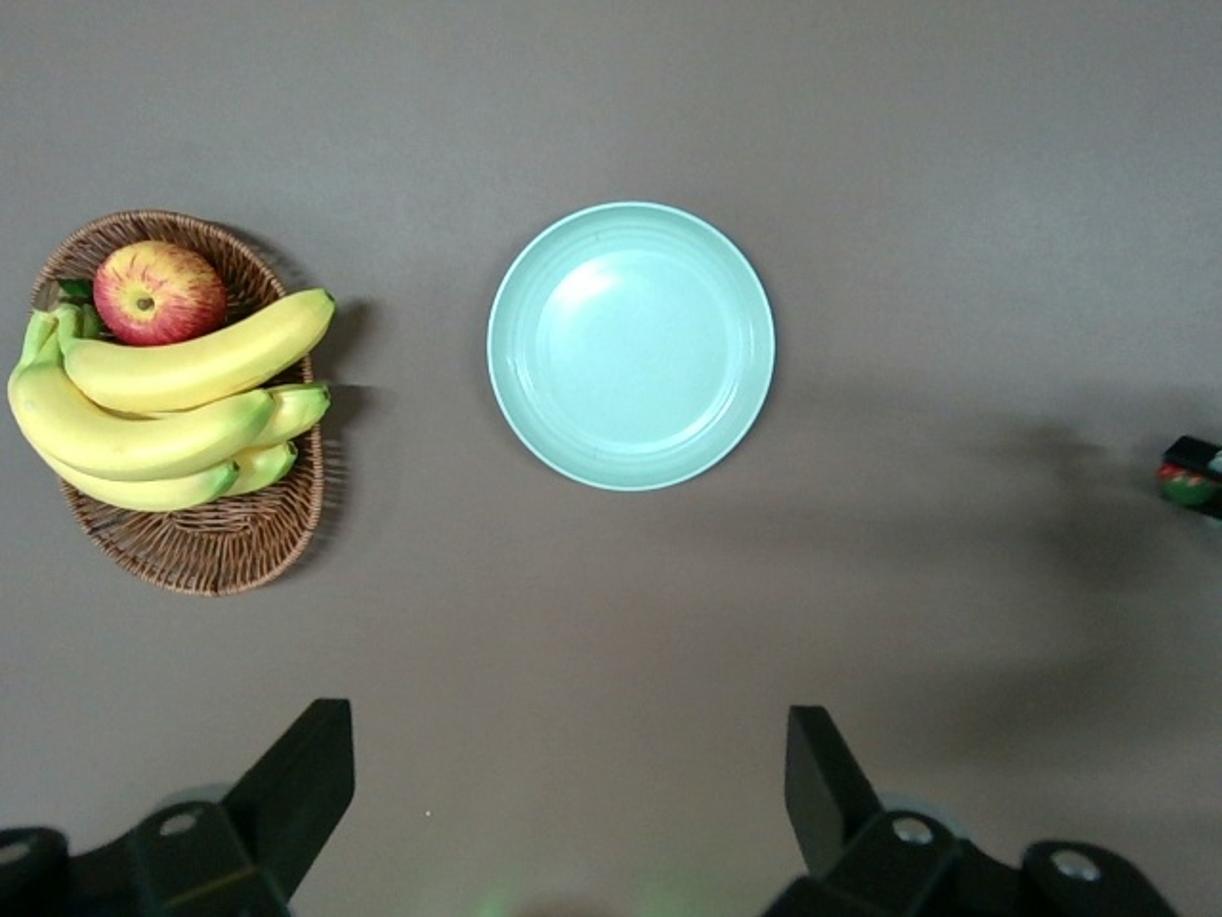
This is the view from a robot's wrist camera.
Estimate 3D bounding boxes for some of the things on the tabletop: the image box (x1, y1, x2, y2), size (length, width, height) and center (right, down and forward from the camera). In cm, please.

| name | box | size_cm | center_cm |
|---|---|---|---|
| turquoise plate | [487, 203, 775, 491] | [19.5, 19.3, 2.0] | [1.4, -7.7, 52.6] |

